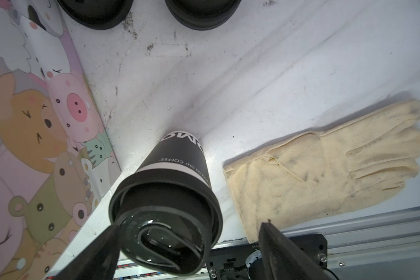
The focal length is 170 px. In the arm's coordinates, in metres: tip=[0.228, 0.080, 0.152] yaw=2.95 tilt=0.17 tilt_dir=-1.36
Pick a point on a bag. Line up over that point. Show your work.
Bag: at (20, 124)
Where the gripper would land: (193, 144)
Error right in the image: about -0.120 m
Error up in the image: about 0.051 m
Image right, in the arm's axes = (cos(yaw), sin(yaw)) = (cos(2.95), sin(2.95)) = (-0.982, 0.190)
Image up, in the arm's axes = (-sin(yaw), cos(yaw)) = (-0.190, -0.982)
Move = error right * image right + error up * image up = -0.120 * (-0.982, 0.190) + 0.051 * (-0.190, -0.982) = (0.108, -0.073) m
New position = tip + move = (0.228, 0.080) + (0.108, -0.073) = (0.336, 0.007) m
Distance to move = sqrt(0.108^2 + (-0.073)^2) = 0.130 m
Lined up before moving (within 0.02 m)? 0.130 >= 0.02, so no
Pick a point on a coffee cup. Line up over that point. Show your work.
Coffee cup: at (180, 159)
Where the gripper would land: (193, 144)
Error right in the image: about -0.008 m
Error up in the image: about 0.024 m, after correcting for the viewing angle (in raw pixels, the point is below the landing spot)
Image right, in the arm's axes = (cos(yaw), sin(yaw)) = (cos(2.95), sin(2.95)) = (-0.982, 0.190)
Image up, in the arm's axes = (-sin(yaw), cos(yaw)) = (-0.190, -0.982)
Move = error right * image right + error up * image up = -0.008 * (-0.982, 0.190) + 0.024 * (-0.190, -0.982) = (0.003, -0.025) m
New position = tip + move = (0.228, 0.080) + (0.003, -0.025) = (0.231, 0.055) m
Distance to move = sqrt(0.003^2 + (-0.025)^2) = 0.025 m
Lined up before moving (within 0.02 m)? 0.025 >= 0.02, so no
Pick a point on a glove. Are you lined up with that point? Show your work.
Glove: at (325, 168)
Where the gripper would land: (193, 144)
Error right in the image: about 0.178 m
Error up in the image: about -0.028 m
Image right, in the arm's axes = (cos(yaw), sin(yaw)) = (cos(2.95), sin(2.95)) = (-0.982, 0.190)
Image up, in the arm's axes = (-sin(yaw), cos(yaw)) = (-0.190, -0.982)
Move = error right * image right + error up * image up = 0.178 * (-0.982, 0.190) + (-0.028) * (-0.190, -0.982) = (-0.169, 0.061) m
New position = tip + move = (0.228, 0.080) + (-0.169, 0.061) = (0.059, 0.141) m
Distance to move = sqrt((-0.169)^2 + 0.061^2) = 0.180 m
Lined up (within 0.02 m)? 0.180 >= 0.02, so no
